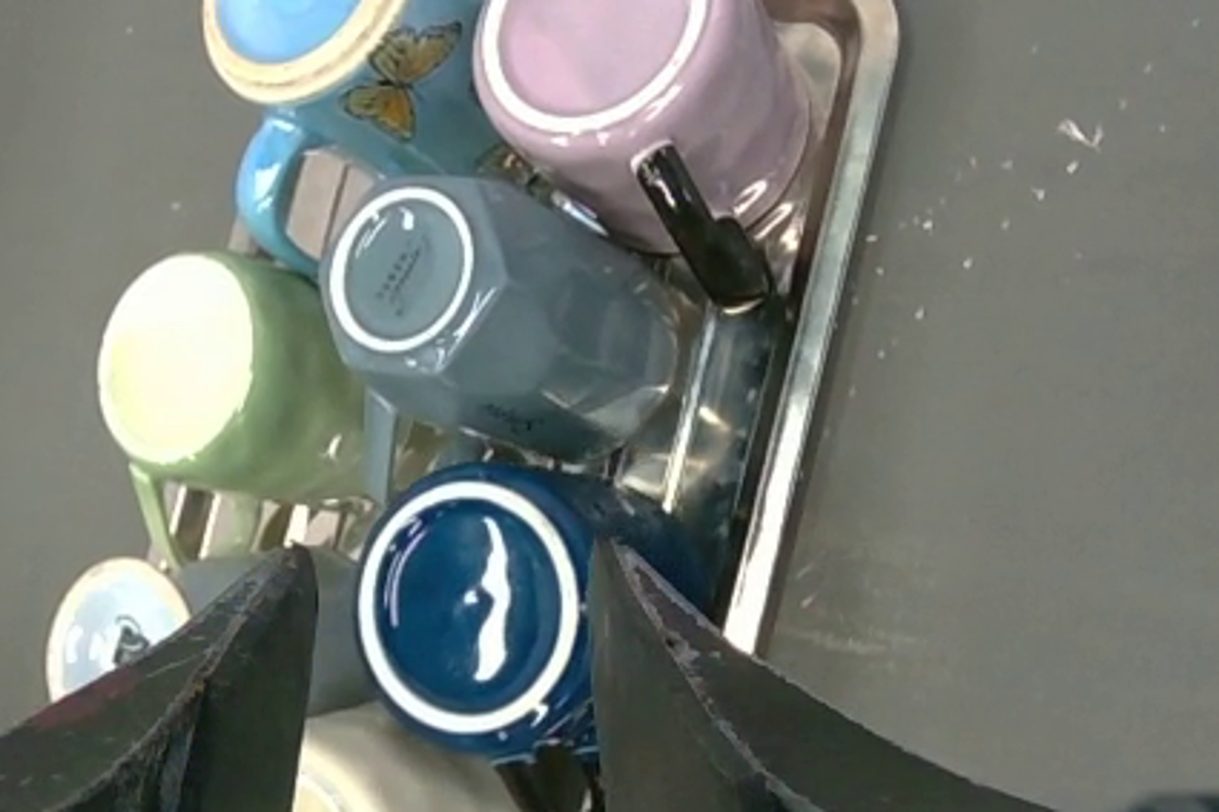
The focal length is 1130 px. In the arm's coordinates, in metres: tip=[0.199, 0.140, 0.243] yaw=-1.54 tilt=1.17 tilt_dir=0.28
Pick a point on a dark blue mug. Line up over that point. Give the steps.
Dark blue mug: pixel (474, 638)
Going straight down, the gripper lands at: (830, 633)
Offset right in the image: about -0.079 m
Offset up in the image: about -0.003 m
Image right, in the arm's axes = (cos(yaw), sin(yaw)) = (cos(-1.54), sin(-1.54)) = (0.031, -1.000)
Image up, in the arm's axes = (-sin(yaw), cos(yaw)) = (1.000, 0.031)
Move = offset right * image right + offset up * image up = -0.079 * (0.031, -1.000) + (-0.003) * (1.000, 0.031) = (-0.005, 0.079) m
New position = tip + move = (0.199, 0.140) + (-0.005, 0.079) = (0.194, 0.219) m
Length of the move = sqrt((-0.005)^2 + 0.079^2) = 0.079 m
Lined up to begin with (within 0.02 m)? 0.079 >= 0.02, so no
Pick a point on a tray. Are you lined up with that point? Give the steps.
Tray: pixel (724, 451)
Going straight down, the gripper lands at: (830, 633)
Offset right in the image: about -0.030 m
Offset up in the image: about 0.060 m
Image right, in the arm's axes = (cos(yaw), sin(yaw)) = (cos(-1.54), sin(-1.54)) = (0.031, -1.000)
Image up, in the arm's axes = (-sin(yaw), cos(yaw)) = (1.000, 0.031)
Move = offset right * image right + offset up * image up = -0.030 * (0.031, -1.000) + 0.060 * (1.000, 0.031) = (0.059, 0.032) m
New position = tip + move = (0.199, 0.140) + (0.059, 0.032) = (0.258, 0.172) m
Length of the move = sqrt(0.059^2 + 0.032^2) = 0.067 m
Lined up (within 0.02 m)? 0.067 >= 0.02, so no
